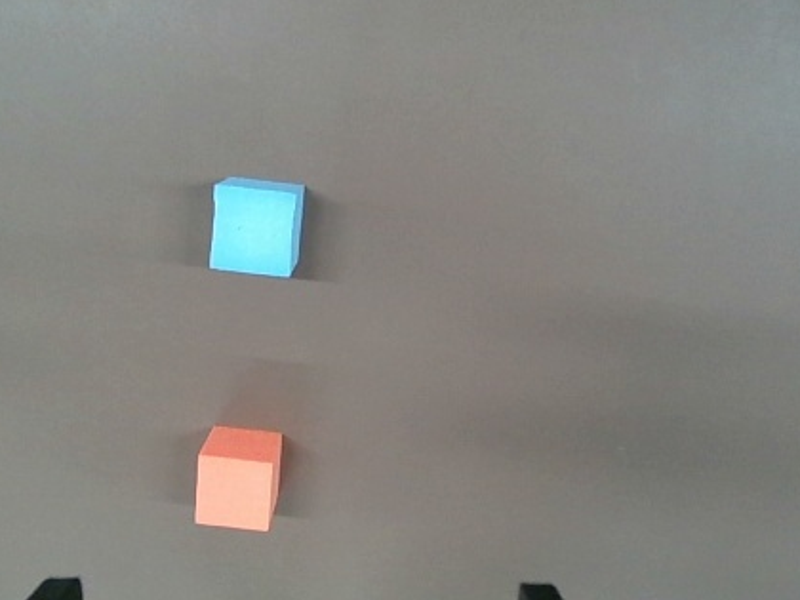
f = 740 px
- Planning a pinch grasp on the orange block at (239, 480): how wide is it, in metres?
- Best guess: 0.065 m.
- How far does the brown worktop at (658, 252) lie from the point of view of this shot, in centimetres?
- The depth is 58.6 cm.
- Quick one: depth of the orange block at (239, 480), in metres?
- About 0.589 m.
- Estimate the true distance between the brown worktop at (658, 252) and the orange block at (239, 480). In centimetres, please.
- I get 38.1 cm.
